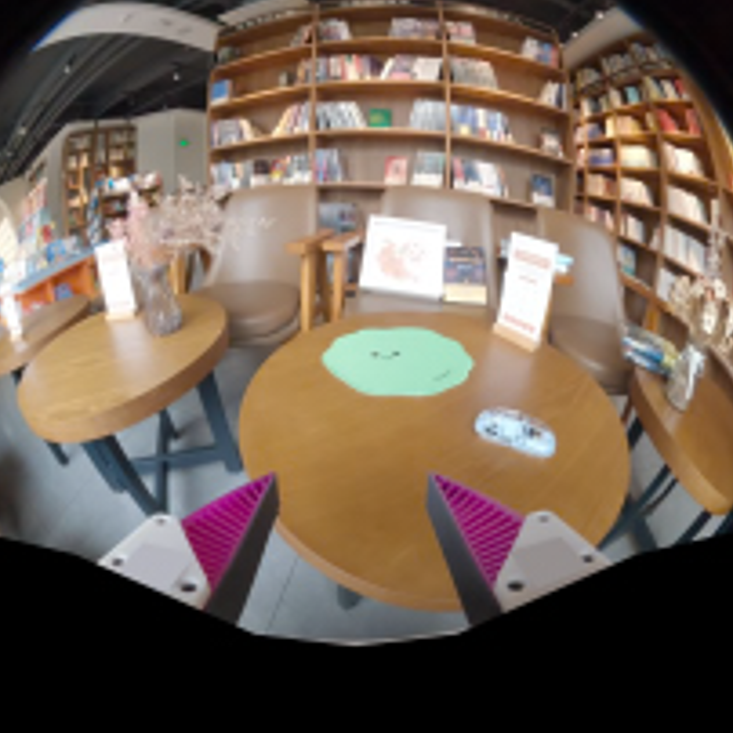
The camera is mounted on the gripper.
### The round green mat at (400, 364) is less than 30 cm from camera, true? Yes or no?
No.

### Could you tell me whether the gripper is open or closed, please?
It is open.

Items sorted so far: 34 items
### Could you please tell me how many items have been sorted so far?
34 items.

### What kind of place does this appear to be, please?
A bookshop or library seating area.

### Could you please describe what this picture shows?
A gripper with two magenta-ridged fingers is in front of a round wooden table holding a green mat with a smiley face, a small pale patterned object and some display signs, with chairs and full bookshelves behind.

